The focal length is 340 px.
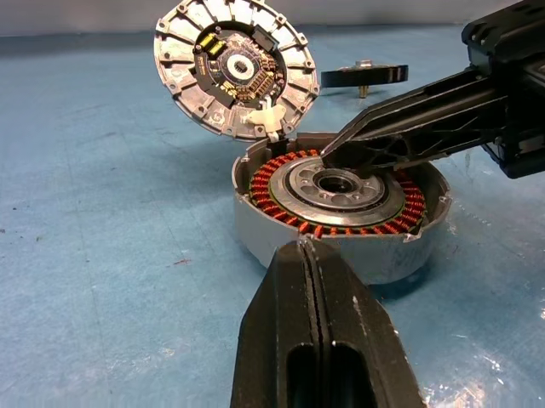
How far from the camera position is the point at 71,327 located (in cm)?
12.5

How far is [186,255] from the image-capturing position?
155 millimetres

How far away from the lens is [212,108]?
0.17 meters

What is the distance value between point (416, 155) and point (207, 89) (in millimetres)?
109

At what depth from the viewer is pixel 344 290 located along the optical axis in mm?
72

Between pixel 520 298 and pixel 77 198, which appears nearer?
pixel 520 298

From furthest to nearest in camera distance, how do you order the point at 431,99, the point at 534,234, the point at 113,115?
the point at 113,115 → the point at 534,234 → the point at 431,99

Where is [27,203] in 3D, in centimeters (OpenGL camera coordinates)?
(-13.2, 0.2, -17.6)

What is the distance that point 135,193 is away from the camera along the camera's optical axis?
7.41 inches

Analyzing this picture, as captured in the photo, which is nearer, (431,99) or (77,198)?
(431,99)

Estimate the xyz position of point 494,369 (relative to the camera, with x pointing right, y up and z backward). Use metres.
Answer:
(0.081, -0.060, -0.121)

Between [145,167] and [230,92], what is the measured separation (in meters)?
0.07

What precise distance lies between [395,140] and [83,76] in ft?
1.03

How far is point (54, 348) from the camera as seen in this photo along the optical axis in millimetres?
118

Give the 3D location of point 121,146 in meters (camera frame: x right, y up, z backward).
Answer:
(-0.103, 0.041, -0.225)

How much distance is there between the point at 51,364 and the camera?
0.11 m

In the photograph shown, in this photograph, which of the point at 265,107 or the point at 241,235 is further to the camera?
the point at 265,107

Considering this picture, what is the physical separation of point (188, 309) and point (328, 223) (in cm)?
6.6

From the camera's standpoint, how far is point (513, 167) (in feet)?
0.47

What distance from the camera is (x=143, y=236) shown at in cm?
16.3

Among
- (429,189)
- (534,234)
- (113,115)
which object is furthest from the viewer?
(113,115)

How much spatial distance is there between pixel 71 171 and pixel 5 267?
0.07m

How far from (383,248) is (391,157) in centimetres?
4.2
